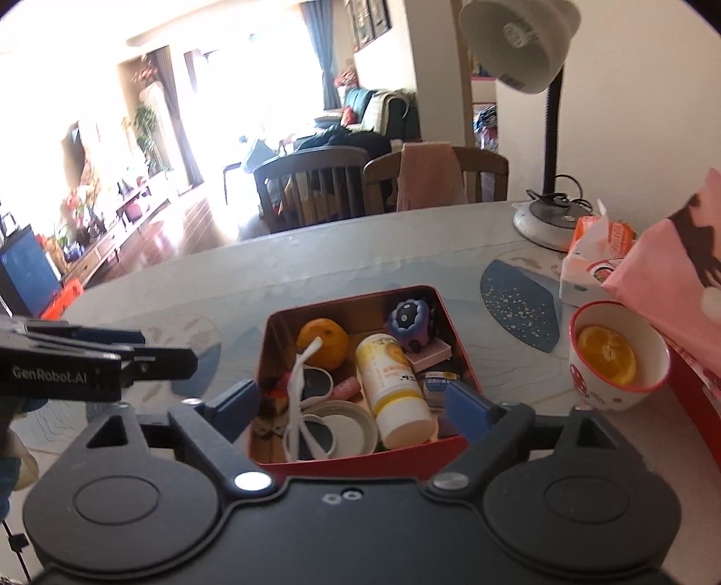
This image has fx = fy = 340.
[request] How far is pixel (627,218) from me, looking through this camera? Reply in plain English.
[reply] From the lens, pixel (627,218) is about 50.7 cm away.
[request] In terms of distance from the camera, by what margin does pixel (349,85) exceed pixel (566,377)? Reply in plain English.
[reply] Pixel (349,85) is more remote from the camera than pixel (566,377) by 352.0 cm.
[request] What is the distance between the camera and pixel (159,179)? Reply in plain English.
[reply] The range from the camera to pixel (159,179) is 357.5 cm.
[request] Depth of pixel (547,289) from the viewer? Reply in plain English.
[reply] The estimated depth of pixel (547,289) from the camera is 40.0 cm.
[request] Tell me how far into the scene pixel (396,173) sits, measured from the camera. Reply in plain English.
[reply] The z-distance from the camera to pixel (396,173) is 94.7 cm.
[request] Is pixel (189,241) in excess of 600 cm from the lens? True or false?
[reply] false
